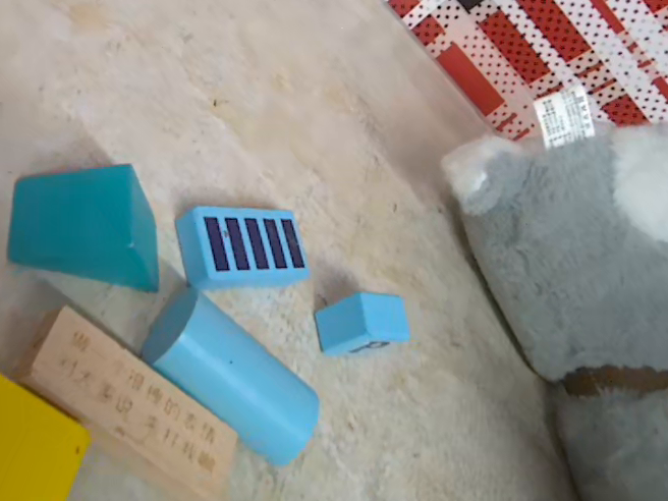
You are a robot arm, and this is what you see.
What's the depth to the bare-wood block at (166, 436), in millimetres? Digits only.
216
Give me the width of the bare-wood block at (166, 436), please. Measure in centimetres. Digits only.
2.7
